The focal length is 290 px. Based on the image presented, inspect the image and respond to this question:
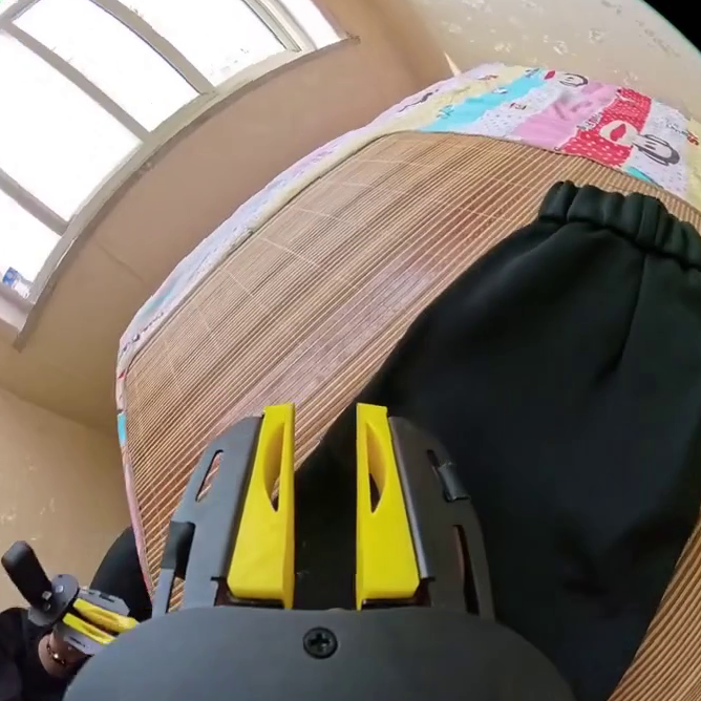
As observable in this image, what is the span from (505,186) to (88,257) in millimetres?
1268

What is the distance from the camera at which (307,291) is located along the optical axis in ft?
1.200

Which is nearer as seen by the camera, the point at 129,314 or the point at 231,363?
the point at 231,363

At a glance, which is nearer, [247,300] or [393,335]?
[393,335]

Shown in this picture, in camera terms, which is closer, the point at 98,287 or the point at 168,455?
the point at 168,455

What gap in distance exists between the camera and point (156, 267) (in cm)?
96.9

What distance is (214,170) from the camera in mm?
925

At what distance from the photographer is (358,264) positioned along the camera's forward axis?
1.168 ft

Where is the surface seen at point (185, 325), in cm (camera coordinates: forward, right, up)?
(47.1, -28.8, 5.5)

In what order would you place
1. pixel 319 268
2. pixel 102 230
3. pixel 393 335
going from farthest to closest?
pixel 102 230
pixel 319 268
pixel 393 335

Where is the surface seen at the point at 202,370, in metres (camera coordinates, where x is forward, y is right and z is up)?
(0.371, -0.204, -0.022)

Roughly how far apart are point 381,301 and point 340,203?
263mm

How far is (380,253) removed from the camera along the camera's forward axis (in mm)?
353

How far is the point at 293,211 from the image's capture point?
53.2 cm

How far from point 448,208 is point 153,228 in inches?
40.83

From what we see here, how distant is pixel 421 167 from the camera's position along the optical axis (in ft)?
1.470

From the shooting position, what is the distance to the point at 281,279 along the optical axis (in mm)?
408

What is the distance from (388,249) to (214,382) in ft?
0.887

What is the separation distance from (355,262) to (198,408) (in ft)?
0.871

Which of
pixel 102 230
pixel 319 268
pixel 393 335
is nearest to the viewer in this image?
pixel 393 335

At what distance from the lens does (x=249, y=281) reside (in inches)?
17.56

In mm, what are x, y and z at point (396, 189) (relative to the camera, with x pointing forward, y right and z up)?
(432, 74, 253)

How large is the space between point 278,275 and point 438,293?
23.7cm
